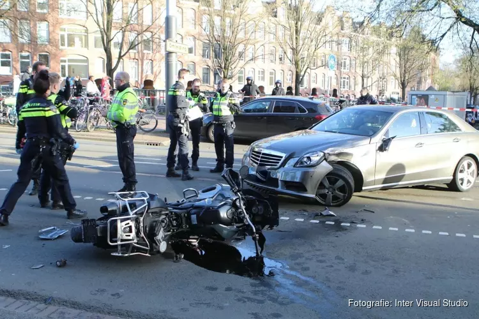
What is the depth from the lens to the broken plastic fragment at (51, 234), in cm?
576.6
